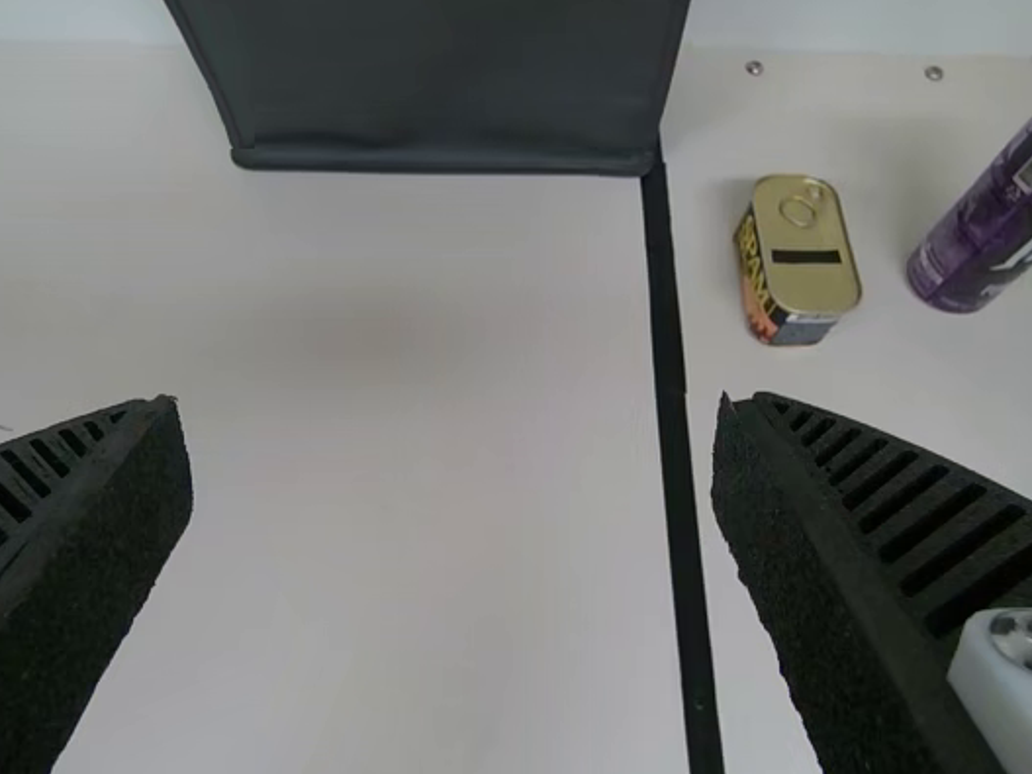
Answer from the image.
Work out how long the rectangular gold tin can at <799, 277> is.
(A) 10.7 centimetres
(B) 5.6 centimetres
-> A
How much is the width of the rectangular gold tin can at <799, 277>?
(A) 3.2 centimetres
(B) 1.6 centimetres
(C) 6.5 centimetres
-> C
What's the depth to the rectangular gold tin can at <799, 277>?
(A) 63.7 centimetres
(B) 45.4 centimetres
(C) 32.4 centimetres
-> B
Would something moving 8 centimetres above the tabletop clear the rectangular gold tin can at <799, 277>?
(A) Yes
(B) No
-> A
